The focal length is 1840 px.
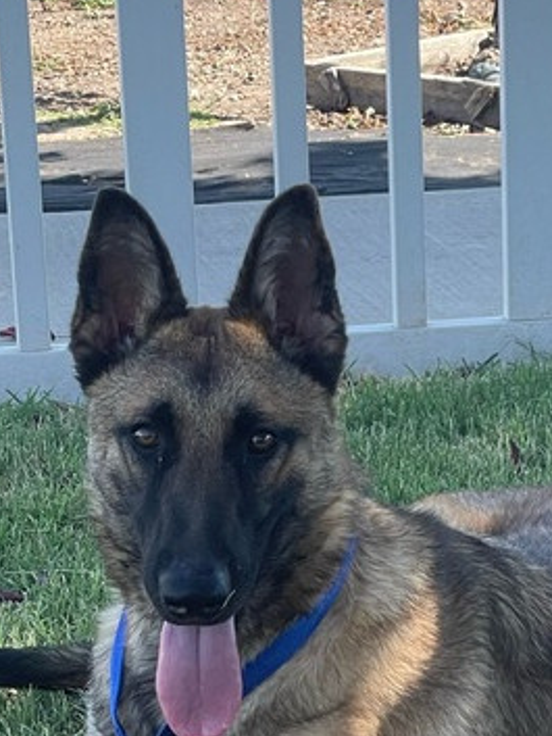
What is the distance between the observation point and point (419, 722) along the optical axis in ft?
11.6

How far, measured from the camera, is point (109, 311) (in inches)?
141

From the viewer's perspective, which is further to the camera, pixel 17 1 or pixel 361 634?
pixel 17 1

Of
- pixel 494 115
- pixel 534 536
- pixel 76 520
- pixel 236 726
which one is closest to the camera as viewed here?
pixel 236 726

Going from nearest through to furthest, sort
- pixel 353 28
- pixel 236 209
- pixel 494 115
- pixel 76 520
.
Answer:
1. pixel 76 520
2. pixel 236 209
3. pixel 494 115
4. pixel 353 28

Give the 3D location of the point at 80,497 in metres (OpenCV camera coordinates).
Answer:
(-0.58, 0.38, 5.46)

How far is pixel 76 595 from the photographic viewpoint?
15.5 feet

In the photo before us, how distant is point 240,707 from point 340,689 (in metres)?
0.20

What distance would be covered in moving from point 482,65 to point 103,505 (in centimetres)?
1054

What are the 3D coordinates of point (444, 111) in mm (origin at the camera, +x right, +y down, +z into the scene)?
(1142, -1723, 12623)

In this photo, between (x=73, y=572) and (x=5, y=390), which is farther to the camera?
(x=5, y=390)

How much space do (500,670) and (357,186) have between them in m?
6.71

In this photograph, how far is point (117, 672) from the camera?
3538mm

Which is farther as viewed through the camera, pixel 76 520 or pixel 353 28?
pixel 353 28

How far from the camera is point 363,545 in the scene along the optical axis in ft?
11.9

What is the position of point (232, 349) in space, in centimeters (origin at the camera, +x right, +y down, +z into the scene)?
(-8, -3, 352)

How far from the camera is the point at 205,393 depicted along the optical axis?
341cm

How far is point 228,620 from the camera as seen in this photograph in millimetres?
3284

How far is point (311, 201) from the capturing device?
353 centimetres

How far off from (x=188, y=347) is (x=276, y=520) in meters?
0.38

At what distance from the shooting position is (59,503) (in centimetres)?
540

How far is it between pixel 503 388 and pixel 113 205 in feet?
10.3

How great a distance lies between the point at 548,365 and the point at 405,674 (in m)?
3.30
